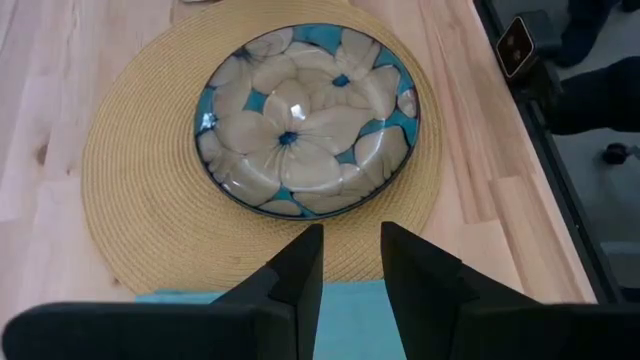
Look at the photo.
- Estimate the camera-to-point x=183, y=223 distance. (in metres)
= 0.304
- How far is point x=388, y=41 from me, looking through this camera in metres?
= 0.360
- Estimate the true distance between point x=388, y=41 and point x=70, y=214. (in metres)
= 0.379
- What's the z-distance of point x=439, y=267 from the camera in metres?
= 0.072
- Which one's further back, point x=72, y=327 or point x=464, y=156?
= point x=464, y=156
